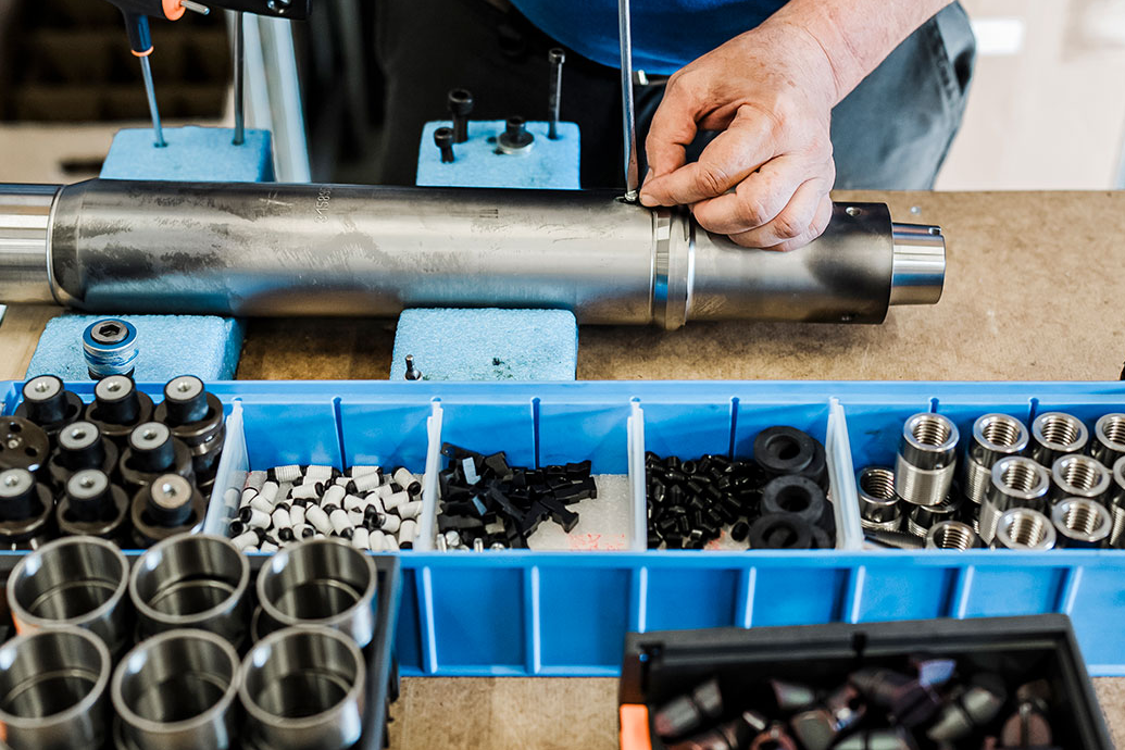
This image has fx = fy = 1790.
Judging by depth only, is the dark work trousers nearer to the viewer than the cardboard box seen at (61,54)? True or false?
True
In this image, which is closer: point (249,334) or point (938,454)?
Point (938,454)
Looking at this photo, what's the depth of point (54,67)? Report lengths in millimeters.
Around 1591 millimetres
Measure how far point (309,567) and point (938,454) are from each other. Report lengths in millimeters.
Around 271 millimetres
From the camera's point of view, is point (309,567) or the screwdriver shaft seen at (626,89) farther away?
The screwdriver shaft seen at (626,89)
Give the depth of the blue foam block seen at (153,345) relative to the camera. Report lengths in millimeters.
Around 846 millimetres
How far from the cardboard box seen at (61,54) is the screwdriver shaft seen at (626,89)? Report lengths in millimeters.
Around 867 millimetres
